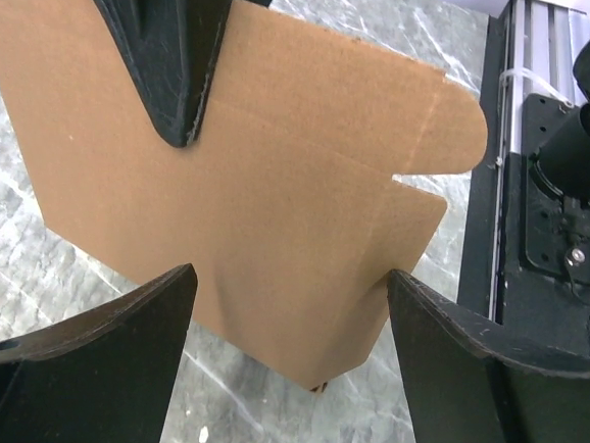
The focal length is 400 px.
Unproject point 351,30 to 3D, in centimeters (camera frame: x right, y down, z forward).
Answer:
(6.1, -20.5, 43.0)

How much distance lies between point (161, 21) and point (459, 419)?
0.12 meters

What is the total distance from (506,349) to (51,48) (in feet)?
0.57

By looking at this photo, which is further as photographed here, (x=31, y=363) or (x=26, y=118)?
(x=26, y=118)

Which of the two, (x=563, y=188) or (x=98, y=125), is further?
(x=563, y=188)

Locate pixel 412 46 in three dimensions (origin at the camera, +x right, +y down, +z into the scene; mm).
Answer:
(127, -188, 427)

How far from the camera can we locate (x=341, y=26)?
43.2 cm

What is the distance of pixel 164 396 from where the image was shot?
12.1 centimetres

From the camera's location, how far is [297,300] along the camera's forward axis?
148mm

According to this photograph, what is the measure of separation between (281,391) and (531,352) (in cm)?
19.1

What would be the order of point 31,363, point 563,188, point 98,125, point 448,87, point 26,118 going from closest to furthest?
point 31,363 → point 448,87 → point 98,125 → point 26,118 → point 563,188

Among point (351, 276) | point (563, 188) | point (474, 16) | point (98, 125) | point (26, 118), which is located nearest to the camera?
point (351, 276)

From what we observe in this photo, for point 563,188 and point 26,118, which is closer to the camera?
point 26,118

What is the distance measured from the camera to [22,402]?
62 millimetres

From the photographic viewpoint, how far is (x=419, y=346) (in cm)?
10.8

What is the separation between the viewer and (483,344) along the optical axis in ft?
0.26

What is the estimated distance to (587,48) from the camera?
259 millimetres

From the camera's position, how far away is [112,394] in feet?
0.29

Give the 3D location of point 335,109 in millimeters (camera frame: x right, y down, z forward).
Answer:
(11, -30, 107)

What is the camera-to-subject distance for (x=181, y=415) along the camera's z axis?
0.23 meters

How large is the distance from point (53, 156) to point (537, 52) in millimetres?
490

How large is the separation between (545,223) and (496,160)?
2.91 inches

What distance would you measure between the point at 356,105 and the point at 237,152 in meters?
0.04
